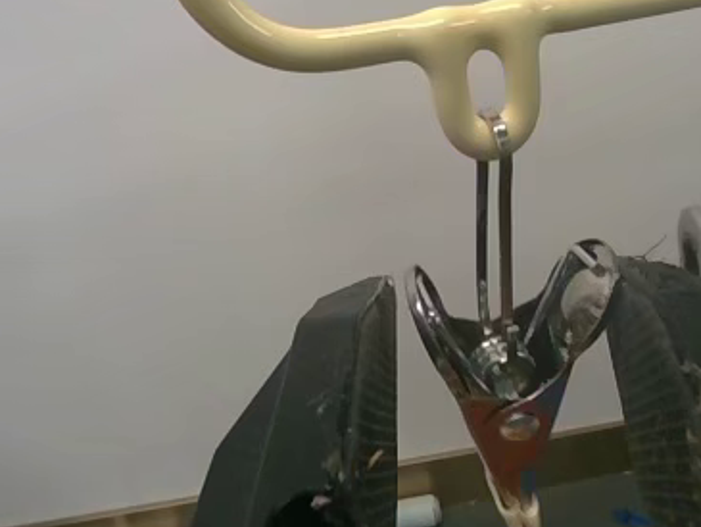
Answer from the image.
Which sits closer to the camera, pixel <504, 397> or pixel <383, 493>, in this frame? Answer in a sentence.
Pixel <383, 493> is the nearer one.
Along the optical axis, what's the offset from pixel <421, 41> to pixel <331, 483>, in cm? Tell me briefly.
Around -2.9 cm, I think.
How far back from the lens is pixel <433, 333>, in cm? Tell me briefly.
Looks like 11.0 cm.
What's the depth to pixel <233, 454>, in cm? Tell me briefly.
Close to 7.3 cm.
